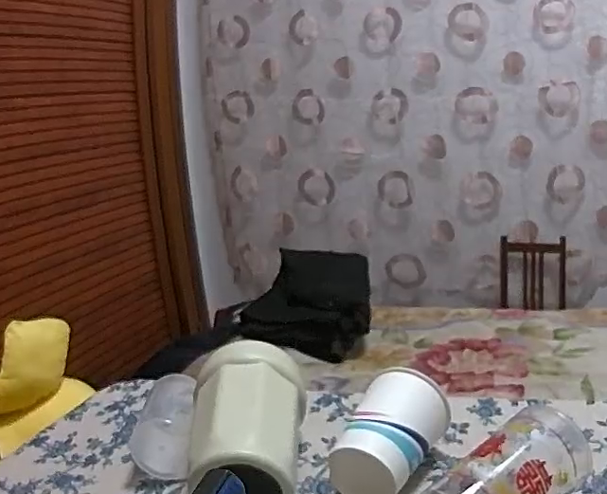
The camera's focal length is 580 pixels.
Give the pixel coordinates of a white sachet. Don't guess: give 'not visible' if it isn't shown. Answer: not visible
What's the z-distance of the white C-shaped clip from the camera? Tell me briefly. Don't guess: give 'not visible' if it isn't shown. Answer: not visible
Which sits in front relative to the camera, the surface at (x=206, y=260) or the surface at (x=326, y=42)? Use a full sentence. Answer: The nearer to the camera, of the surface at (x=206, y=260) and the surface at (x=326, y=42), is the surface at (x=326, y=42).
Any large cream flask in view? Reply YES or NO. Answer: YES
